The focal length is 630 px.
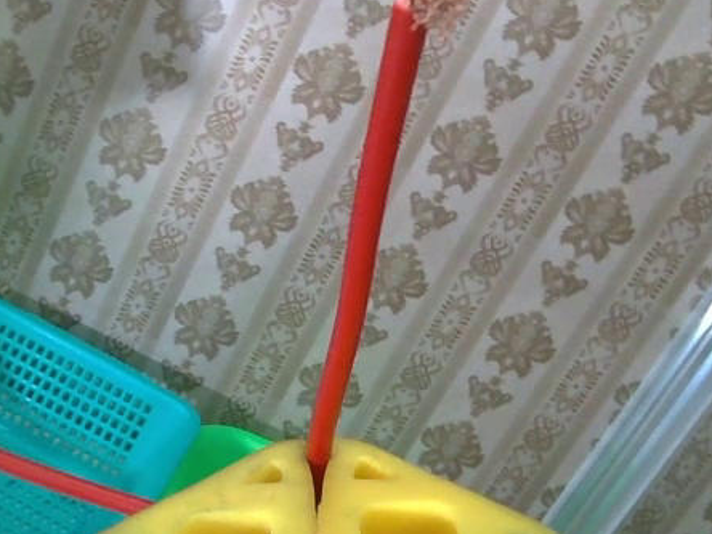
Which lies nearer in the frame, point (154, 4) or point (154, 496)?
point (154, 496)

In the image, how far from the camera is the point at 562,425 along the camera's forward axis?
65.6 cm

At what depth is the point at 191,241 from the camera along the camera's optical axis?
604 mm

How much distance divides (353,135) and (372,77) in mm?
54

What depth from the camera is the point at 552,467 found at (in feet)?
2.194

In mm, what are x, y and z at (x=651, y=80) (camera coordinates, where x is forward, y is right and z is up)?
(560, 259, 164)

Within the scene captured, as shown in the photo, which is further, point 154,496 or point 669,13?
point 669,13

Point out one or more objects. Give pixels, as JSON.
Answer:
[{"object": "red cable", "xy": [364, 228]}]

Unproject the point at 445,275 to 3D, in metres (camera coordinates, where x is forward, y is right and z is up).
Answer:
(0.612, 0.084, -0.007)

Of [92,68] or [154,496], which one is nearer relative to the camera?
[154,496]

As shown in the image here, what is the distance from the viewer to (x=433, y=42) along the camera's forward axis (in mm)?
552

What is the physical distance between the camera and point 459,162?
0.582 m

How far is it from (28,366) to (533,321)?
48.5 centimetres

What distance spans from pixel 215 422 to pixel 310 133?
31.7cm

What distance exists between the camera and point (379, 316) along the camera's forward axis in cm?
62.4

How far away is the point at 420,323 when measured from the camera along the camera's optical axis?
0.626 meters

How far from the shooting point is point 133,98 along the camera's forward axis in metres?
0.566

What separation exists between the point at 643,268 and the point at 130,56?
519mm
